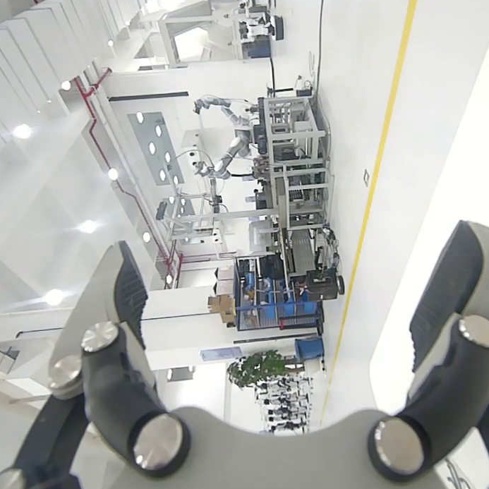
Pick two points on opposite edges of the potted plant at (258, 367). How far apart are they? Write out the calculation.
True size ≈ 115.6 cm
Opposite edges: (228, 378), (286, 358)
Size in the image = sqrt((286 - 228)^2 + (378 - 358)^2) = 61 px
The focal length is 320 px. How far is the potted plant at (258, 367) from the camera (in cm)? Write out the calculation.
Depth = focal length * true size / size in the image = 320 * 115.6 / 61 = 606.4 cm
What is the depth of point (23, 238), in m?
4.691
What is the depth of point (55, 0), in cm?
441.5
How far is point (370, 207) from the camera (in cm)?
291.0
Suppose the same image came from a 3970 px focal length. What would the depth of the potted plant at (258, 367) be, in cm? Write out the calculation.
Depth = focal length * true size / size in the image = 3970 * 115.6 / 61 = 7523.5 cm
